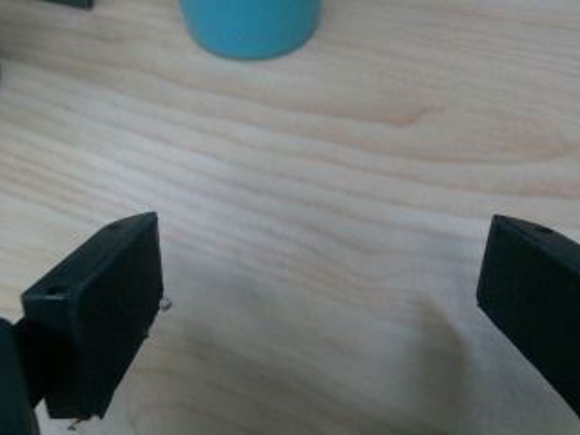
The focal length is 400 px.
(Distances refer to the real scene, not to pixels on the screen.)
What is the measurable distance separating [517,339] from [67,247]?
0.123m

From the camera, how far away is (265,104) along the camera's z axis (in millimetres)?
150

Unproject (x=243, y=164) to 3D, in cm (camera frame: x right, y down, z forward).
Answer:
(-1.6, -1.9, 13.6)

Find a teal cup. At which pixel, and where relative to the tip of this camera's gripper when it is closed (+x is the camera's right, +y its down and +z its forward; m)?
[249, 22], offset (-0.021, -0.079, 0.034)

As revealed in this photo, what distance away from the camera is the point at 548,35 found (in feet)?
0.561

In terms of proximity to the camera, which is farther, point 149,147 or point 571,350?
point 149,147

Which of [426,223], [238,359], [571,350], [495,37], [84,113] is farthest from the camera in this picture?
[495,37]

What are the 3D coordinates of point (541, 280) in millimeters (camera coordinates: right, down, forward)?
(47, 12, 75)

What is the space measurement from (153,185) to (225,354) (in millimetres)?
62

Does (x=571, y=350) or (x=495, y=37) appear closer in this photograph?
(x=571, y=350)

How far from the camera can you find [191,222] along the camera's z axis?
12.5cm

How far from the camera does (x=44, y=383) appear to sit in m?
0.061

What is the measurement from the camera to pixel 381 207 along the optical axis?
127 mm

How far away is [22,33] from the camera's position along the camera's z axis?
0.174m

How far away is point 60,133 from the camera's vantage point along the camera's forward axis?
0.471 feet

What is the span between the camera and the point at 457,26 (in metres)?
0.174

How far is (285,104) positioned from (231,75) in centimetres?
2.8
